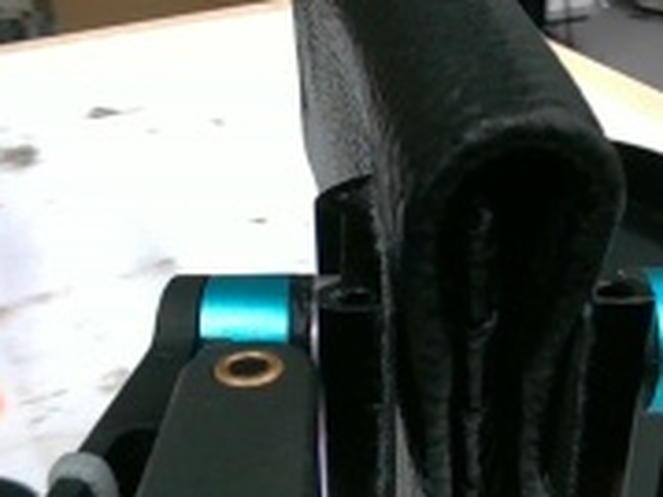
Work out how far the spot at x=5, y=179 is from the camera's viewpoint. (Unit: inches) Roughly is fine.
17

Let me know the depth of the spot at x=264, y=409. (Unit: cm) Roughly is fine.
7

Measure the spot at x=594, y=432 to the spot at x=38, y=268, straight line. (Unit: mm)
313

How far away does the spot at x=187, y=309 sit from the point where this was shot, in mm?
91

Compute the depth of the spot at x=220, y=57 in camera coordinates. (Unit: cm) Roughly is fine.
58

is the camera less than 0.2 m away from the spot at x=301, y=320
Yes

